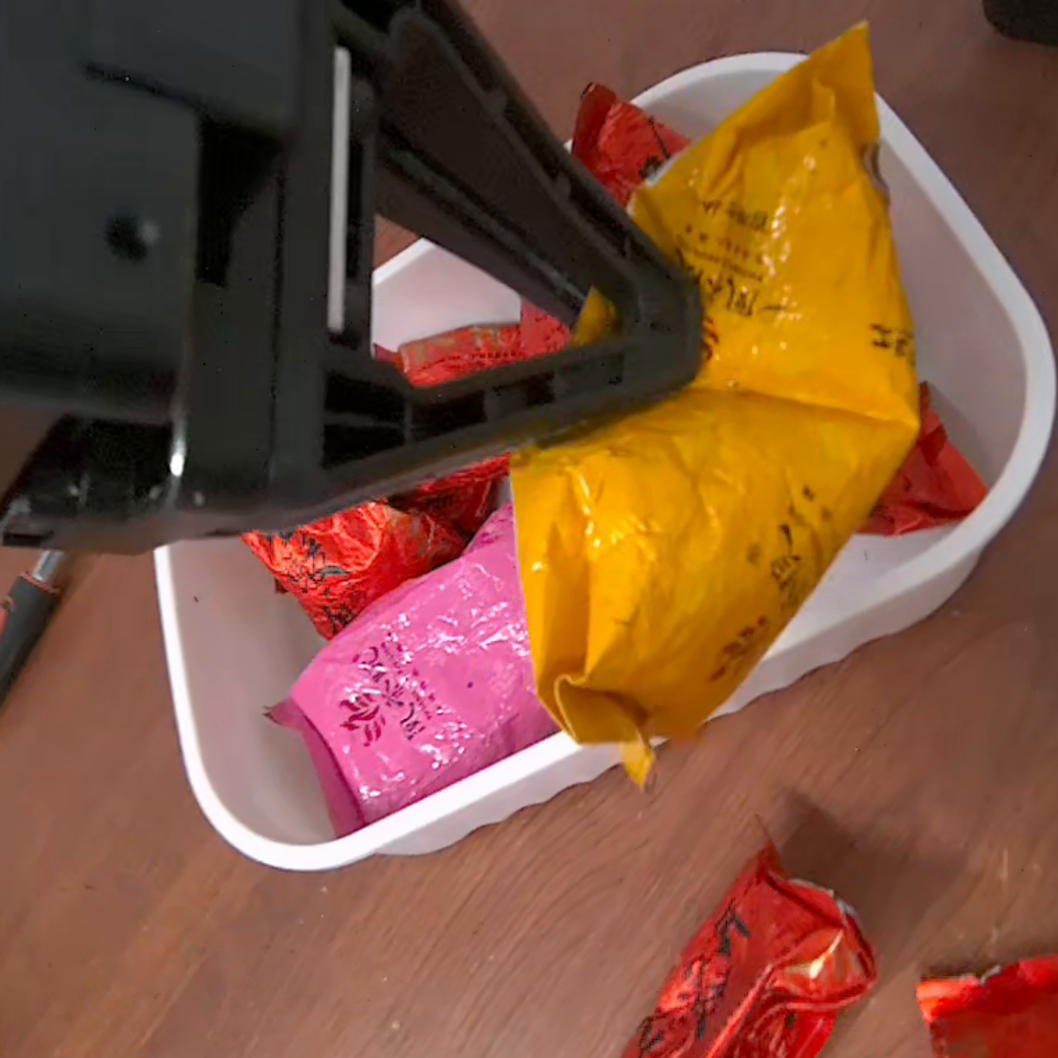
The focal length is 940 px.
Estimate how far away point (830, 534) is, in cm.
14.0
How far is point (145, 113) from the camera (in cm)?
8.2
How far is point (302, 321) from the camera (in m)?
0.104
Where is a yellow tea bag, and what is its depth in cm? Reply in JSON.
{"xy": [733, 444], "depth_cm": 13.8}
